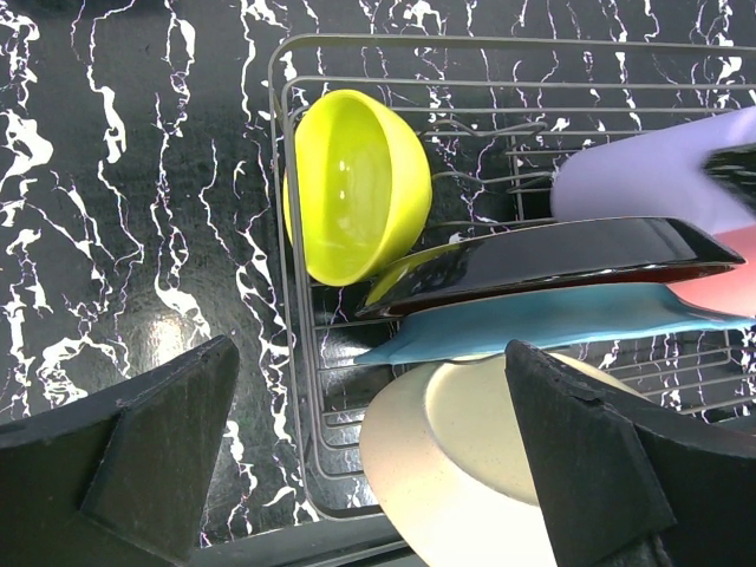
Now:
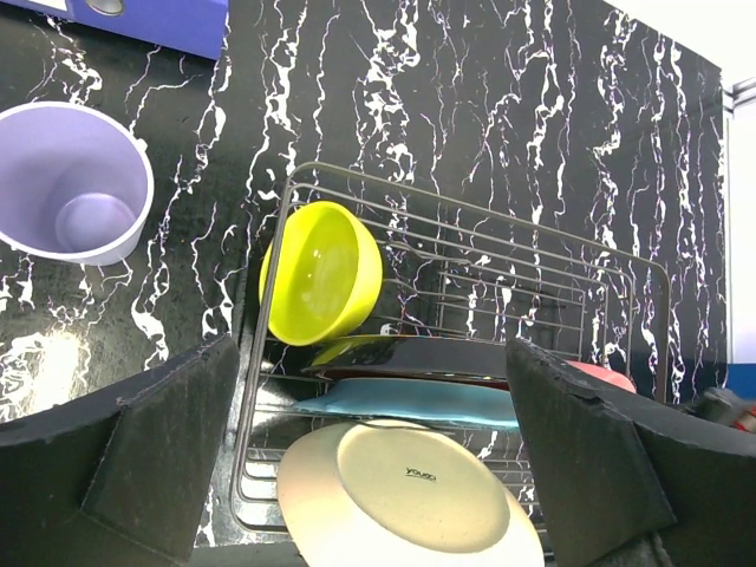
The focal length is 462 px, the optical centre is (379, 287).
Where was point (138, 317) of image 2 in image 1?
[165, 295]
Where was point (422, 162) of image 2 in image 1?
[453, 18]
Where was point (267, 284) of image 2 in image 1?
[293, 220]
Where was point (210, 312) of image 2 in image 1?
[243, 270]
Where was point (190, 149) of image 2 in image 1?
[165, 82]
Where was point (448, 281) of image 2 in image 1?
[520, 163]
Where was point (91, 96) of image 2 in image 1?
[32, 49]
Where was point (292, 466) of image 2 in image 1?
[374, 429]
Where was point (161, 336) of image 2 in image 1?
[196, 310]
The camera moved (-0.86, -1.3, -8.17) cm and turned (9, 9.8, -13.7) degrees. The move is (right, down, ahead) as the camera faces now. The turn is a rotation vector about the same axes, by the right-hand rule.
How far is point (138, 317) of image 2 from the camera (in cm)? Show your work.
In image 1: (165, 295)
Lens distortion: small
Corrected for the turn = (165, 295) rotated by (-9, -9.8, 13.7) degrees = (54, 305)
Disparity in x = 54 - 138 = -84 px
Pixels from centre = 54 - 379 = -325 px
Depth = (focal length * move right - pixels from centre * move ahead) / disparity = (462 * (-0.86) - (-325) * (-8.17)) / (-84) = (-397.32 - 2655.25) / (-84) = -3052.57 / (-84) = 36.3 cm
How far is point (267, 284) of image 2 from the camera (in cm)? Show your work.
In image 1: (293, 220)
Lens distortion: small
Corrected for the turn = (293, 220) rotated by (-9, -9.8, 13.7) degrees = (221, 263)
Disparity in x = 221 - 267 = -46 px
Pixels from centre = 221 - 379 = -158 px
Depth = (focal length * move right - pixels from centre * move ahead) / disparity = (462 * (-0.86) - (-158) * (-8.17)) / (-46) = (-397.32 - 1290.86) / (-46) = -1688.18 / (-46) = 36.7 cm
